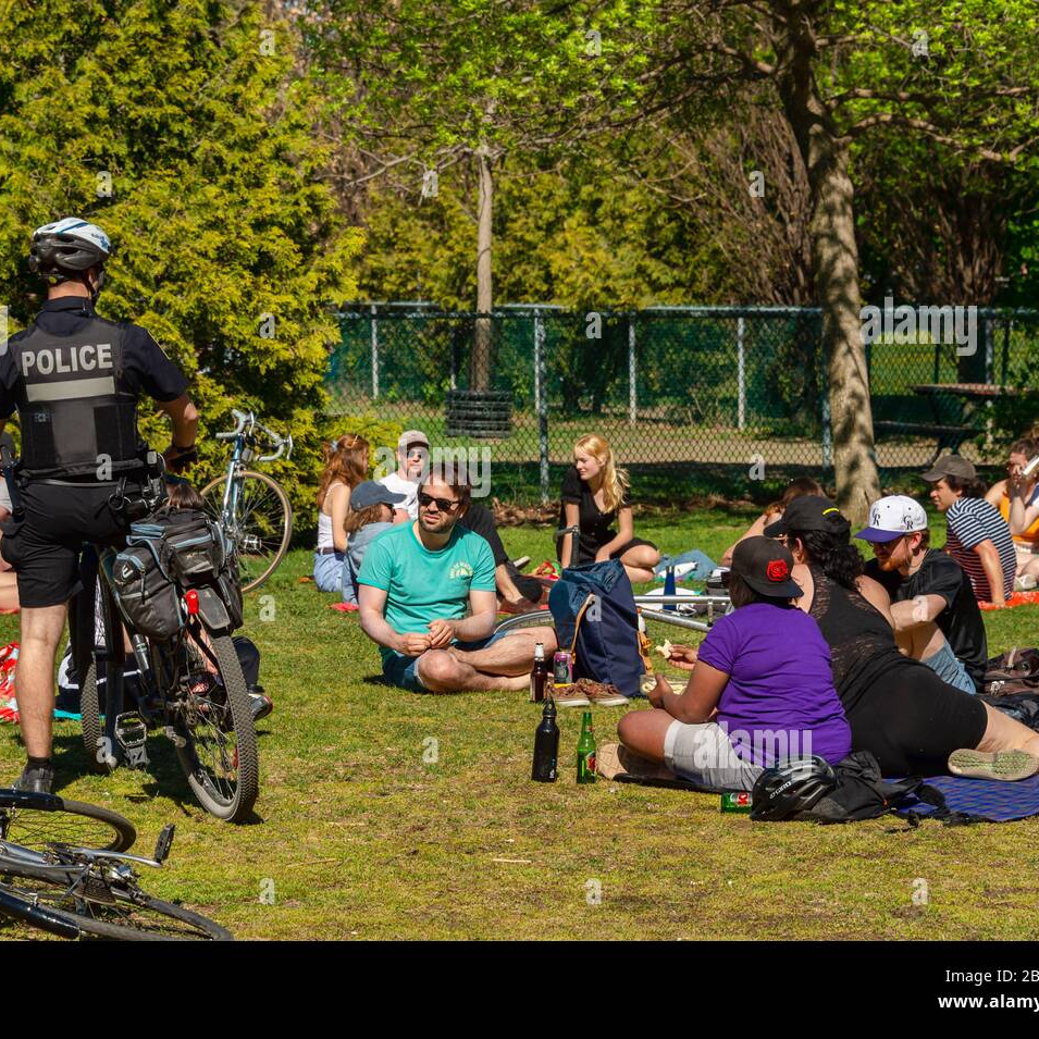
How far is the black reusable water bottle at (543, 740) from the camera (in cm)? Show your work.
Endpoints: (549, 696), (544, 783)
True size ~ 38.0 cm
Apparent size = sqrt((549 - 544)**2 + (783 - 696)**2) = 87 px
Focal length ~ 1830 px
Depth = focal length * true size / apparent size = 1830 * 38.0 / 87 = 799.3 cm
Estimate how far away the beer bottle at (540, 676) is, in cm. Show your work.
Endpoints: (542, 642), (538, 702)
True size ~ 32.2 cm
Apparent size = sqrt((542 - 538)**2 + (702 - 642)**2) = 60 px
Depth = focal length * true size / apparent size = 1830 * 32.2 / 60 = 982.1 cm
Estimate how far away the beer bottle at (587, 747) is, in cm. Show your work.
Endpoints: (587, 710), (586, 784)
True size ~ 32.3 cm
Apparent size = sqrt((587 - 586)**2 + (784 - 710)**2) = 74 px
Depth = focal length * true size / apparent size = 1830 * 32.3 / 74 = 798.8 cm
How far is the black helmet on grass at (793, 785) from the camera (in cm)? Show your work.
Endpoints: (751, 803), (837, 777)
True size ~ 35.6 cm
Apparent size = sqrt((837 - 751)**2 + (803 - 777)**2) = 90 px
Depth = focal length * true size / apparent size = 1830 * 35.6 / 90 = 723.9 cm
